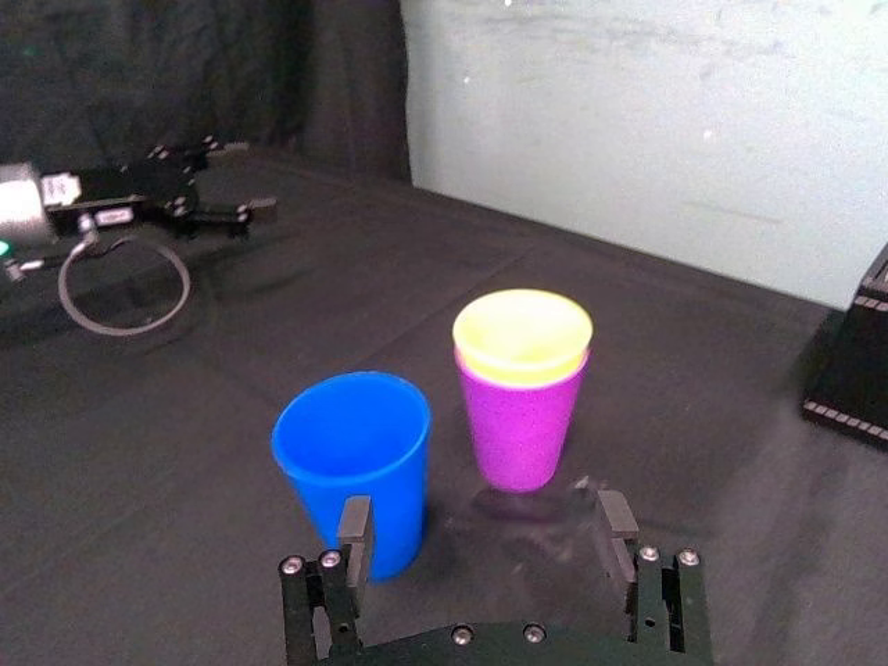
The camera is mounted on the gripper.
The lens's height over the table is twenty-four centimetres.
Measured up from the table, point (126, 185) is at eleven centimetres.
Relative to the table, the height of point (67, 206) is eleven centimetres.
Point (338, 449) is four centimetres above the table.
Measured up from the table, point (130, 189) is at eleven centimetres.
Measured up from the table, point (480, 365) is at nine centimetres.
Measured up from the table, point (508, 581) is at zero centimetres.
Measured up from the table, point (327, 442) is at five centimetres.
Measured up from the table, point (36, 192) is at twelve centimetres.
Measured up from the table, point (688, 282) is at zero centimetres.
